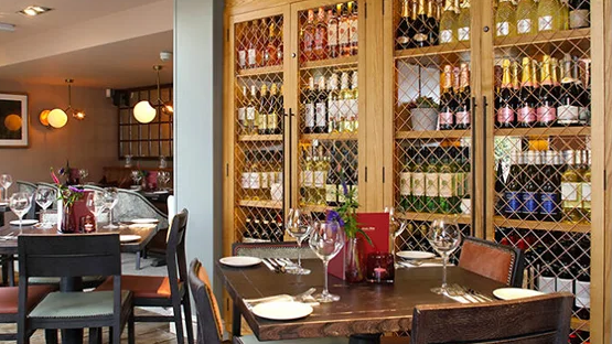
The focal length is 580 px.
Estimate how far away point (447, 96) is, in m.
3.193
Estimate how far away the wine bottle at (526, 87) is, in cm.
290.0
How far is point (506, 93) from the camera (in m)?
2.957
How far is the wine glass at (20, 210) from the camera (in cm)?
366.4
